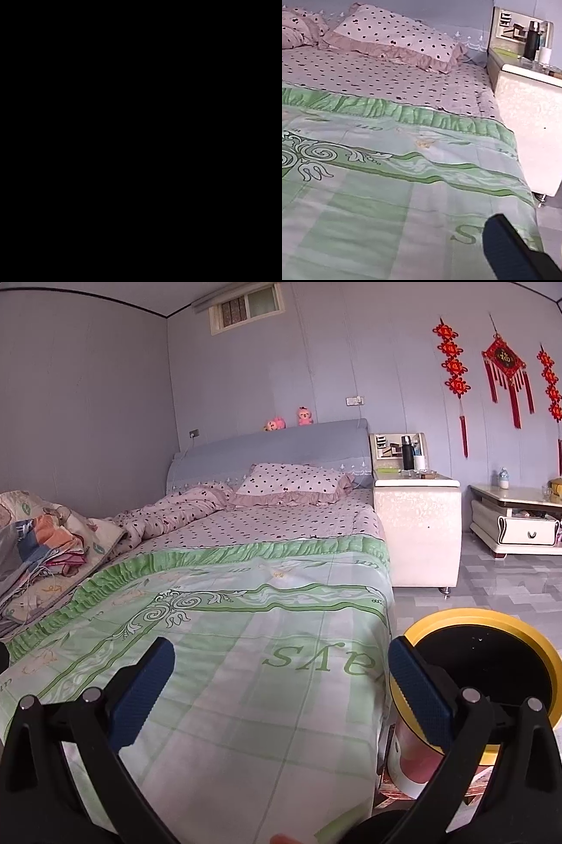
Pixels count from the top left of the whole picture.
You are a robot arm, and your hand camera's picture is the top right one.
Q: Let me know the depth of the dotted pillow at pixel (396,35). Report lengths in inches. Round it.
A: 70 inches.
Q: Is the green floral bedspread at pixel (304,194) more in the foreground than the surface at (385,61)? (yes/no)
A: Yes.
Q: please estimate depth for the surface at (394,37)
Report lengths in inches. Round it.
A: 70 inches.
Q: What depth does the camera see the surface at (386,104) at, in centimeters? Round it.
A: 95 centimeters.
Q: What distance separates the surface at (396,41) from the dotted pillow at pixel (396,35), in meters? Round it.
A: 0.05 meters.
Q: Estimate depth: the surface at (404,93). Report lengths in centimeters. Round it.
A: 116 centimeters.
